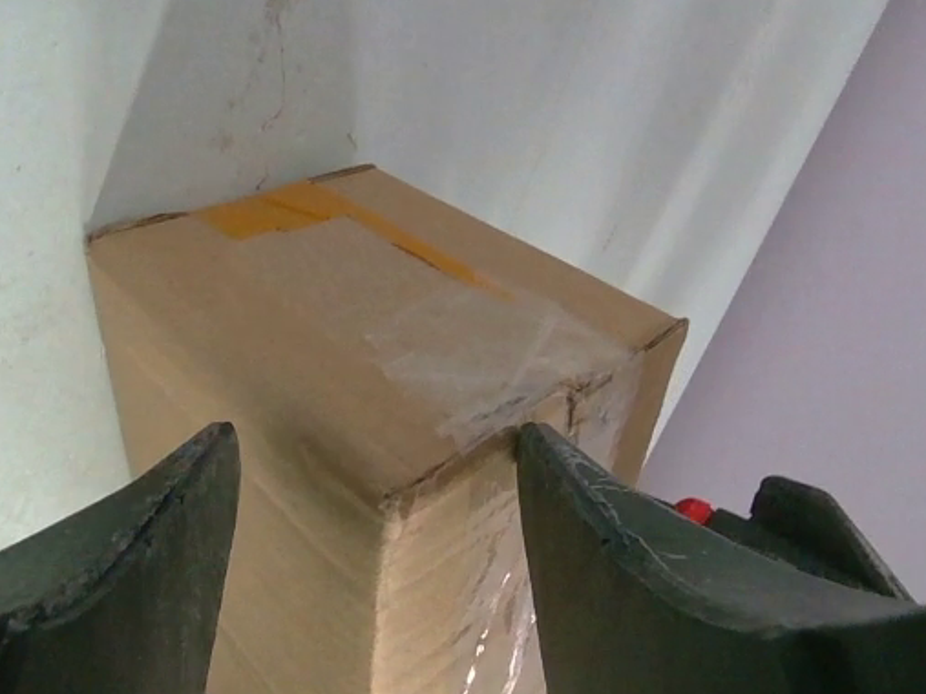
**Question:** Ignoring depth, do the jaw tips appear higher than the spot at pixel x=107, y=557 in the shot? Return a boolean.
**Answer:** True.

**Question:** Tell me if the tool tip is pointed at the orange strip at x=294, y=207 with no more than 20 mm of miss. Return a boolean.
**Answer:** false

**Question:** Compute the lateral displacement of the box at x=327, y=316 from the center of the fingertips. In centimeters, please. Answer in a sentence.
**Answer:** Laterally, the box at x=327, y=316 lies away from the gripper tips by 1.1 cm to the left.

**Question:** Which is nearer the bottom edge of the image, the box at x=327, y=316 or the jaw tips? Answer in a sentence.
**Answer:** The jaw tips are nearer the bottom of the image than the box at x=327, y=316.

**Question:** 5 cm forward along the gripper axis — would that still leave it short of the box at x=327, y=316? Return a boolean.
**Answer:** false

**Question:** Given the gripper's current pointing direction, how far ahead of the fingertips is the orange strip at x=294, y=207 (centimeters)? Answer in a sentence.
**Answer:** Along the gripper's pointing direction, the orange strip at x=294, y=207 lies ahead of the fingertips by 9.4 cm.

